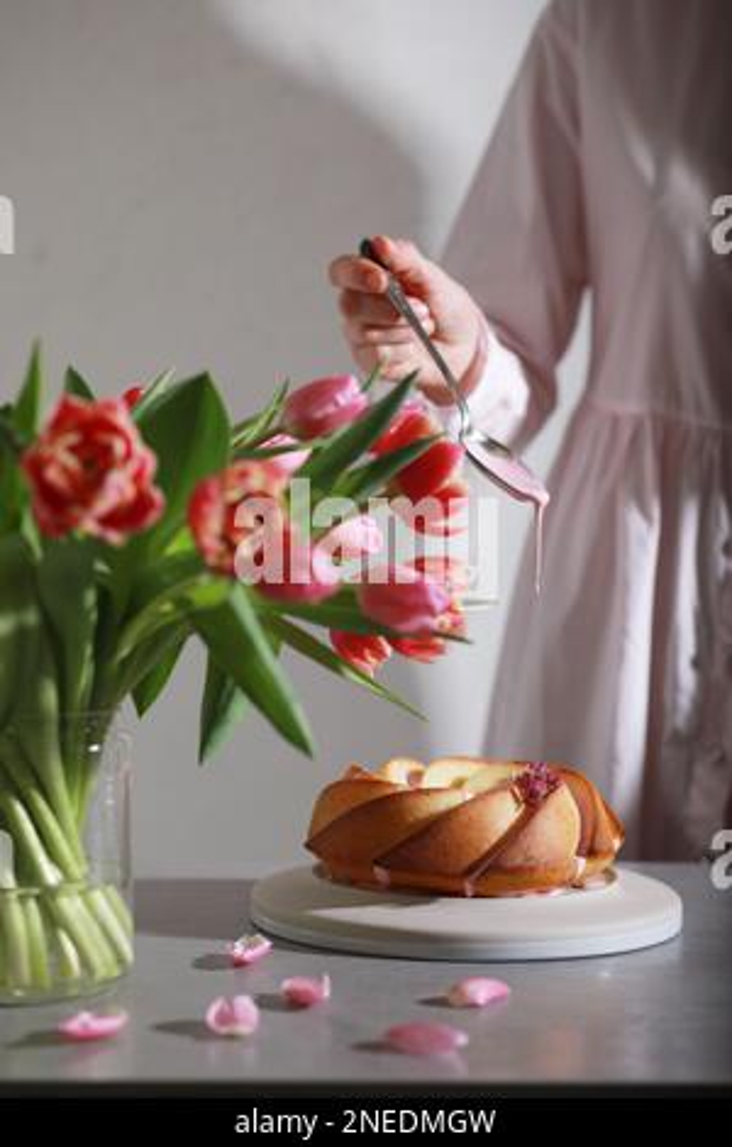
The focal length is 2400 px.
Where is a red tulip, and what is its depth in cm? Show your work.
Position in the image: (93, 472)
Edge pixels: (64, 396), (120, 542)
Span in the image = √((120 - 64)² + (542 - 396)²) = 156 px
Real span ≈ 8.3 cm
Distance from the camera = focal length · real span / span in the image = 2400 · 8.3 / 156 = 127.7 cm
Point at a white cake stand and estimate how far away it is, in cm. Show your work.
Position in the image: (467, 918)
Edge pixels: (252, 913), (677, 923)
Span in the image = √((677 - 252)² + (923 - 913)²) = 425 px
Real span ≈ 27.9 cm
Distance from the camera = focal length · real span / span in the image = 2400 · 27.9 / 425 = 157.6 cm
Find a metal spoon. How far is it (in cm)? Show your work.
Position in the image: (469, 435)
Edge pixels: (362, 242), (538, 508)
Span in the image = √((538 - 362)² + (508 - 242)²) = 319 px
Real span ≈ 23.7 cm
Distance from the camera = focal length · real span / span in the image = 2400 · 23.7 / 319 = 178.3 cm
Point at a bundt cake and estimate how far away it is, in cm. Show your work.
Position in the image: (464, 828)
Edge pixels: (311, 826), (620, 828)
Span in the image = √((620 - 311)² + (828 - 826)²) = 309 px
Real span ≈ 20.6 cm
Distance from the camera = focal length · real span / span in the image = 2400 · 20.6 / 309 = 160.0 cm
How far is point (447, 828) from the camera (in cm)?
157.6
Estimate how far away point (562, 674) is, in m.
2.445
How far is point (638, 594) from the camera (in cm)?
236.2
